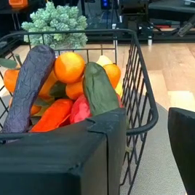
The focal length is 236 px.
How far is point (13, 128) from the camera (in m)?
0.249
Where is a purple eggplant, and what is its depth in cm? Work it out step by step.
Pixel: (31, 83)
Edge pixels: (15, 85), (37, 94)
Apparent span = √((37 - 15)² + (94 - 85)²) = 24 px
True span ≈ 2.7 cm
Distance from the camera = focal length × true span / apparent span = 236 × 2.7 / 24 = 26.6 cm
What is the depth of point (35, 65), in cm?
27.3
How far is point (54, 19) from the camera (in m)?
0.525
